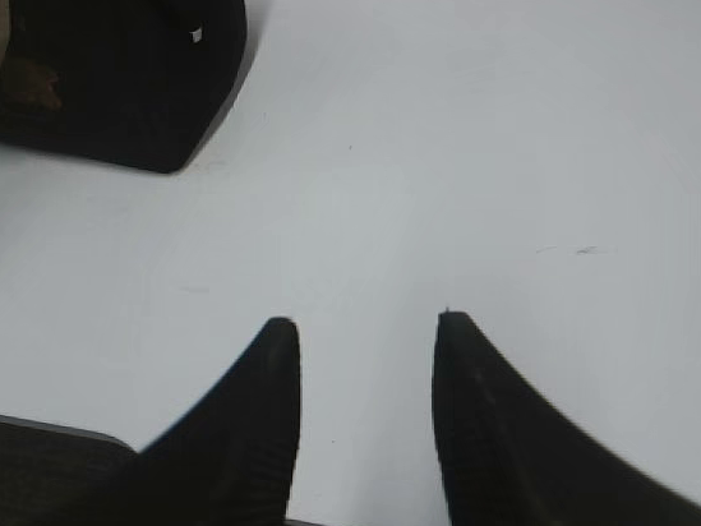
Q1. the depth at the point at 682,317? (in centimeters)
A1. About 37.0 cm.

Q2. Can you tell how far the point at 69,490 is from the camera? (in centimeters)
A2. About 32.3 cm.

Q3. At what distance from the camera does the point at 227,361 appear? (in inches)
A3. About 14.3 in.

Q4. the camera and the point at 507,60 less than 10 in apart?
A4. No.

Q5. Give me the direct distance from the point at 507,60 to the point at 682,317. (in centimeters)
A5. About 24.4 cm.

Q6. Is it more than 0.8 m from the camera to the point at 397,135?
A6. No.

